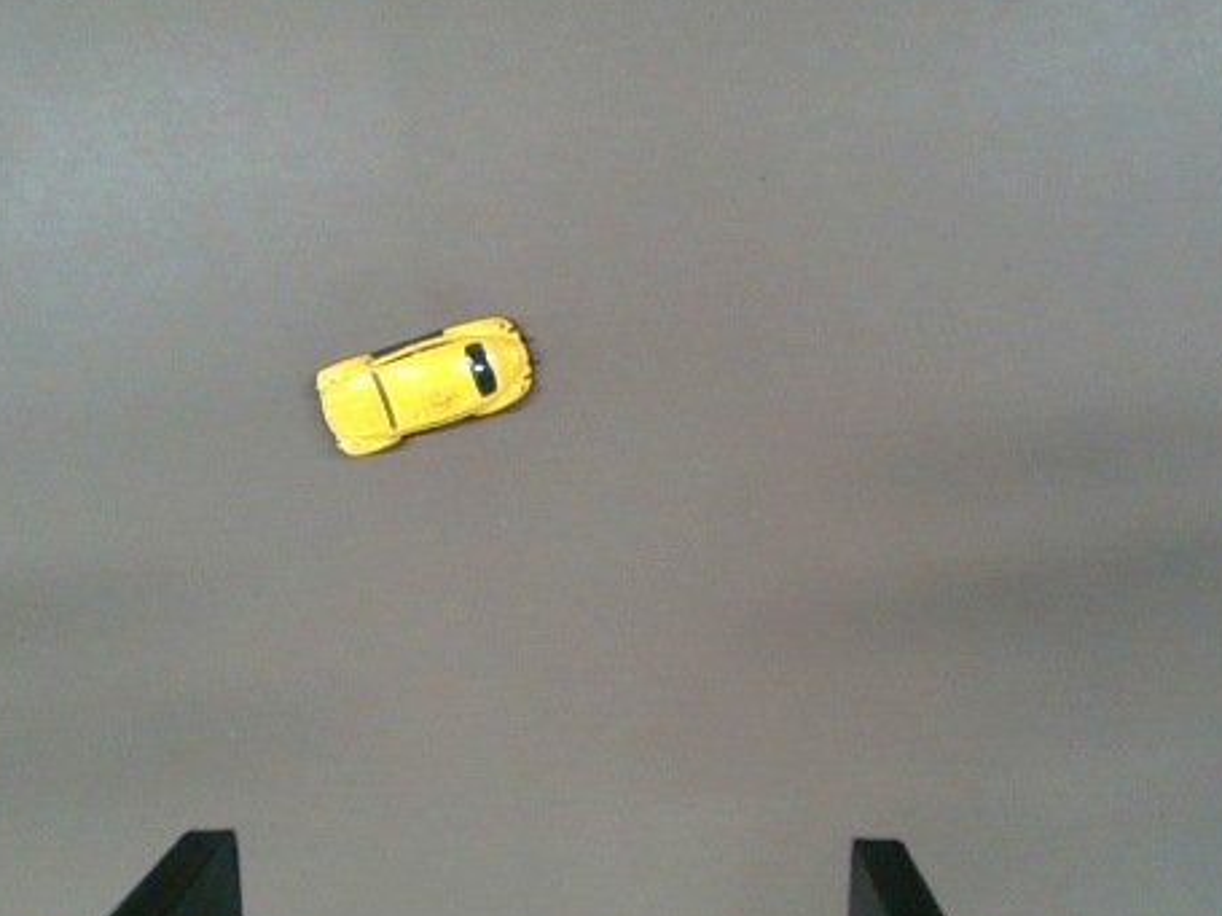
Operator: What is the depth value of the yellow beetle car?
Robot: Looking through the camera, the yellow beetle car is about 19.6 inches away.
Operator: Is the yellow beetle car small enough across to fit a 2.6 inches opening? Write 1 for yes and 0 for no.
Robot: 1
Operator: wondering how long the yellow beetle car is
Robot: The physical length of the yellow beetle car comes to roughly 4.1 inches.
